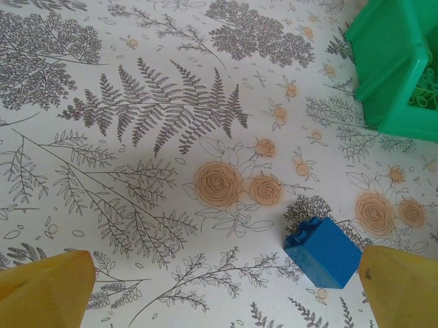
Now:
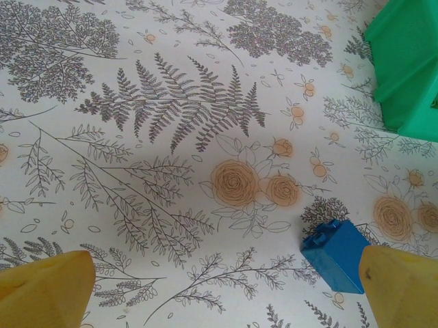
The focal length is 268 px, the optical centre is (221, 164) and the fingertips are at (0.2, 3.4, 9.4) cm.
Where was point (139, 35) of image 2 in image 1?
[121, 41]
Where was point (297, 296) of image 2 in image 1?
[280, 293]
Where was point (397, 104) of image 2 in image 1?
[376, 102]
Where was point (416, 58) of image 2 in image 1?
[392, 57]
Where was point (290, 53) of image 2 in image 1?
[272, 55]
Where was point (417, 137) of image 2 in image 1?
[397, 134]
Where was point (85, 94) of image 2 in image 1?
[68, 100]
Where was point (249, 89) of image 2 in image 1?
[231, 91]
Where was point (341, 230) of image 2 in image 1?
[322, 227]
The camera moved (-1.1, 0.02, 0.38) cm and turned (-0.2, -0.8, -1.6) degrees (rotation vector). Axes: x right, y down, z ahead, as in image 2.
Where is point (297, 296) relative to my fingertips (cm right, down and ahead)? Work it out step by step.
Same point in image 1: (280, 293)
Lens distortion: small
Without the rotation = (280, 293) rotated by (0.2, 0.8, 1.6) degrees = (280, 294)
Disparity in x = 280 - 297 = -17 px
Pixels from centre = 280 - 221 = 59 px
Depth = (focal length * move right - pixels from centre * move ahead) / disparity = (268 * (-1.1) - 59 * 0.38) / (-17) = (-294.8 - 22.42) / (-17) = -317.22 / (-17) = 18.7 cm
Right of the camera = (x - centre x) * depth / focal length = (297 - 221) * 18.7 / 268 = 5.3 cm
Down from the camera = (y - centre y) * depth / focal length = (296 - 164) * 18.7 / 268 = 9.2 cm
Offset = (right, down, depth) - fingertips = (5.3, 9.2, 18.7) - (0.2, 3.4, 9.4) = (5.1, 5.8, 9.3) cm
Between the fingers? no
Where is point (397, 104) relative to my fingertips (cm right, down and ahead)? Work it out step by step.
Same point in image 1: (376, 102)
Lens distortion: small
Without the rotation = (376, 102) rotated by (0.2, 0.8, 1.6) degrees = (383, 105)
Disparity in x = 383 - 397 = -14 px
Pixels from centre = 383 - 221 = 162 px
Depth = (focal length * move right - pixels from centre * move ahead) / disparity = (268 * (-1.1) - 162 * 0.38) / (-14) = (-294.8 - 61.56) / (-14) = -356.36 / (-14) = 25.5 cm
Right of the camera ~ 17.0 cm
Down from the camera ~ -5.8 cm
Offset = (right, down, depth) - fingertips = (17.0, -5.8, 25.5) - (0.2, 3.4, 9.4) = (16.8, -9.2, 16.1) cm
Between the fingers? no
